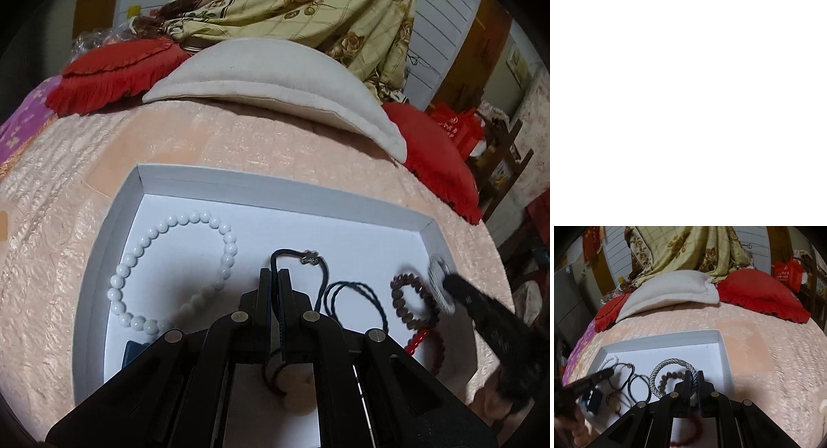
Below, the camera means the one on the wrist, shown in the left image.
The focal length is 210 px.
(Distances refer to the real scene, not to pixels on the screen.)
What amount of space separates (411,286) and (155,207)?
0.25 meters

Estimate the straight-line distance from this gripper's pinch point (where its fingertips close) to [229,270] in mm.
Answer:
32

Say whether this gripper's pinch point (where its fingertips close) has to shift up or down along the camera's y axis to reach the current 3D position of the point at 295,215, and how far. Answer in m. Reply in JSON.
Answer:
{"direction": "up", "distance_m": 0.044}

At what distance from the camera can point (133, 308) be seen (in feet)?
0.36

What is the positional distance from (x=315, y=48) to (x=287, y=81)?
0.60 meters

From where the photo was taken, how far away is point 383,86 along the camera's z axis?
2.272ft

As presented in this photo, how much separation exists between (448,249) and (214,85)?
0.37 metres

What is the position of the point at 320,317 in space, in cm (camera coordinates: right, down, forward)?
(2.0, 3.7, 7.8)

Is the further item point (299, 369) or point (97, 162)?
point (97, 162)

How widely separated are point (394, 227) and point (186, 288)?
0.23m

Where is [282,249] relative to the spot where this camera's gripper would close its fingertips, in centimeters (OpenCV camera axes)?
(0.8, -1.7, 3.3)

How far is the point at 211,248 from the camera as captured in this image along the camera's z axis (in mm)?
150

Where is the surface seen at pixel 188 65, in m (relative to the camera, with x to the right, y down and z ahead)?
(-0.124, -0.239, 0.232)

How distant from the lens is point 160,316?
11.2 cm

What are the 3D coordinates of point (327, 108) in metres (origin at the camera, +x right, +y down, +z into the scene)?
(0.076, -0.161, 0.254)

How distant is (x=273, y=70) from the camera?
0.24 m

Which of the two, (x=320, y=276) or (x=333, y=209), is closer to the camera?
(x=320, y=276)

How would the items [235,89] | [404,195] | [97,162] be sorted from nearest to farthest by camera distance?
[97,162] < [235,89] < [404,195]

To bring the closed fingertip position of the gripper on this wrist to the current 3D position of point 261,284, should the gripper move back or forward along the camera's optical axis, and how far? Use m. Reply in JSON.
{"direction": "back", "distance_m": 0.030}

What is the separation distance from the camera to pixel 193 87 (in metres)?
0.23

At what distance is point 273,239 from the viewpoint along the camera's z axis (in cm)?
16.9

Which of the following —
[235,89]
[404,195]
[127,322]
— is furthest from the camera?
[404,195]

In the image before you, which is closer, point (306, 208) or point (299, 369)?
point (299, 369)

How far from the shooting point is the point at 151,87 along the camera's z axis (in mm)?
233

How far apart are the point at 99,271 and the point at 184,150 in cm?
15.2

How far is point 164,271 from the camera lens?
13.0cm

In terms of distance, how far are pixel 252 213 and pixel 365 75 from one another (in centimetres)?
88.0
